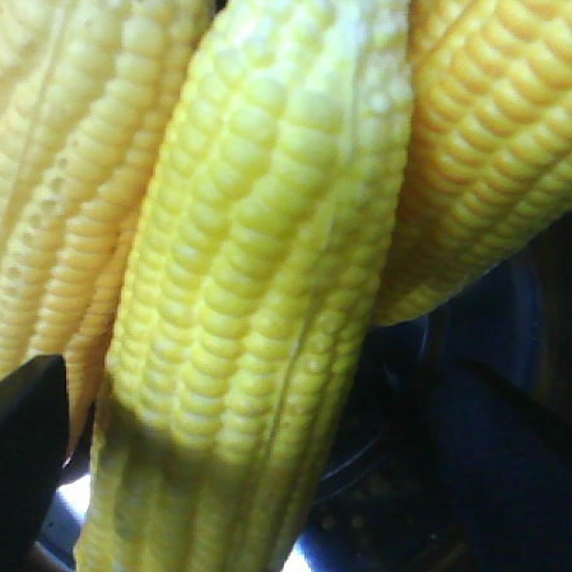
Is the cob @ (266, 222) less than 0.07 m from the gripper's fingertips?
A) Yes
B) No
A
